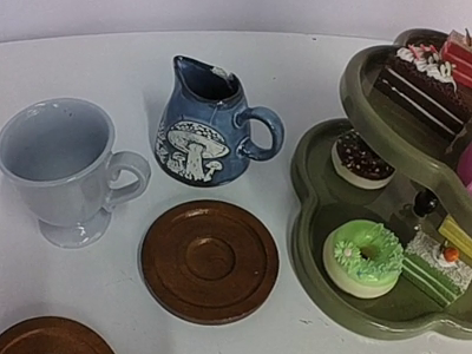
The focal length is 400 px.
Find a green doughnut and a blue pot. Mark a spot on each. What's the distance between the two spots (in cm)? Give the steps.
Green doughnut: pixel (364, 255), depth ≈ 32.3 cm
Blue pot: pixel (205, 148), depth ≈ 34.3 cm
Offset across the image ≈ 16.1 cm
Depth offset = 34.3 - 32.3 = 2.0 cm
Distance = √(offset across the image² + depth offset²) = √(16.1² + 2.0²) = 16.2 cm
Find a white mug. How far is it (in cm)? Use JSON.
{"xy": [54, 145], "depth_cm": 29.3}
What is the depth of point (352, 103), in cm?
25.1
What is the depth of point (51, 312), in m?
0.268
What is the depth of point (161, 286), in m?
0.291
